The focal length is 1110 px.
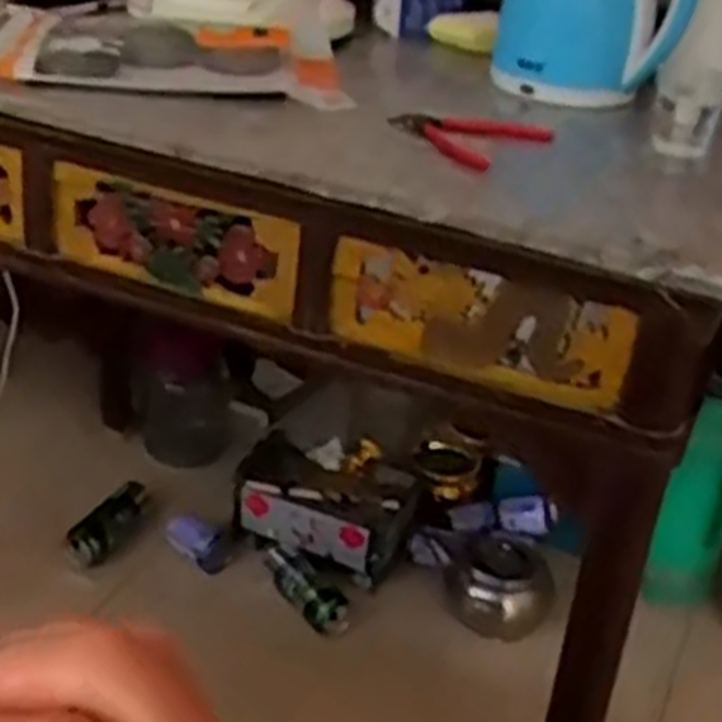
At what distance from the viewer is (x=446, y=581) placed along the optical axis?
174.9 cm

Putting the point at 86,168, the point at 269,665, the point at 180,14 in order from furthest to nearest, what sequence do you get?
the point at 269,665, the point at 180,14, the point at 86,168

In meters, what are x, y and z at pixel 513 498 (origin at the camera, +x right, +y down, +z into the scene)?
(0.263, 0.237, 1.900)

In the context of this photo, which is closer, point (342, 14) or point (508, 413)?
point (508, 413)

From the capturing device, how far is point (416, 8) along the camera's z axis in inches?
52.77

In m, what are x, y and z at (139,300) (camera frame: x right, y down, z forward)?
(-0.213, -0.058, 1.076)

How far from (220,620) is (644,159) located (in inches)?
36.03

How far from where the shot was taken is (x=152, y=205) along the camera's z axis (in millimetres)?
1018

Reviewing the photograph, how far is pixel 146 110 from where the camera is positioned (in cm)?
99.2

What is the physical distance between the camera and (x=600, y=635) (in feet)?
3.490

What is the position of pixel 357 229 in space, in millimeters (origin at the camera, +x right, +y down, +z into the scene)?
(-2, -109, 927)

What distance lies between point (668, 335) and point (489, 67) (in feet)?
1.679

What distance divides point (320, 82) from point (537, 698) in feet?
3.441

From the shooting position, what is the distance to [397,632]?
169.6 centimetres

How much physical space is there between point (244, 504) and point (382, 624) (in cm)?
29.1

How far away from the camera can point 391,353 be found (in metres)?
0.977

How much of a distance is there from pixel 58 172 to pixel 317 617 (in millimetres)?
872

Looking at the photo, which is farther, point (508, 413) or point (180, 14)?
point (180, 14)

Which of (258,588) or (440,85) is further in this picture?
(258,588)

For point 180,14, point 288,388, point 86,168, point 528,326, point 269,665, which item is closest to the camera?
point 528,326

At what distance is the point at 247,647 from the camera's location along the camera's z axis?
164.2 centimetres

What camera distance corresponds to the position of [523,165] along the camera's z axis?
999 mm
